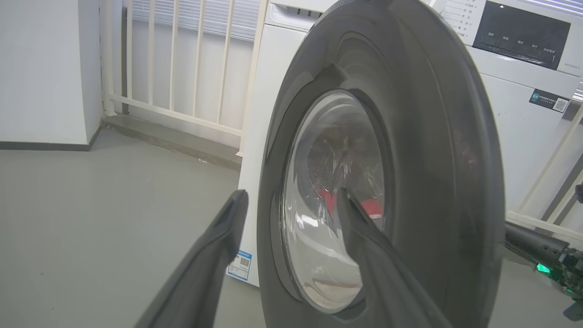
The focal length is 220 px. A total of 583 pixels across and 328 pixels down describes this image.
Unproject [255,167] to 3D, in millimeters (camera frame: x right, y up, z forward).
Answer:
(-84, -24, 521)

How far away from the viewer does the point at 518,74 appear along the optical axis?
367 mm

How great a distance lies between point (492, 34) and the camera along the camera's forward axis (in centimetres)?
36.6

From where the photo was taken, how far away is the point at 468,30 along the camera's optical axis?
37.4cm

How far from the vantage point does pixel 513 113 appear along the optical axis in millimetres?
380

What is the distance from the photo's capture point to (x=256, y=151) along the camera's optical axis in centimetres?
51.9

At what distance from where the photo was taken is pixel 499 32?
1.191ft

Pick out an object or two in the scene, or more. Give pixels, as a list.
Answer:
- white wall [46, 68]

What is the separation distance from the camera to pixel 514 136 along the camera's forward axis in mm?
388

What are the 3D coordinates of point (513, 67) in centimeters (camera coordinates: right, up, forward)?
(38.6, 15.7, 36.7)

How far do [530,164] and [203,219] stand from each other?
0.991 meters

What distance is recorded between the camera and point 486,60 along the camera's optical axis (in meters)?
0.376
